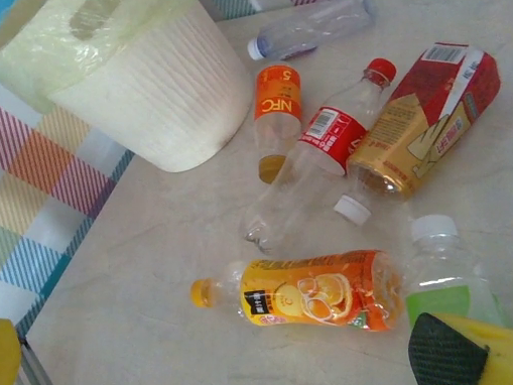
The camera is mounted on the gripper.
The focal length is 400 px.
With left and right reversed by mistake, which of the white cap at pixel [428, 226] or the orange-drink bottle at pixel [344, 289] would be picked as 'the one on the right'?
the orange-drink bottle
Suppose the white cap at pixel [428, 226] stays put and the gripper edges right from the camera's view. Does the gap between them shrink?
yes
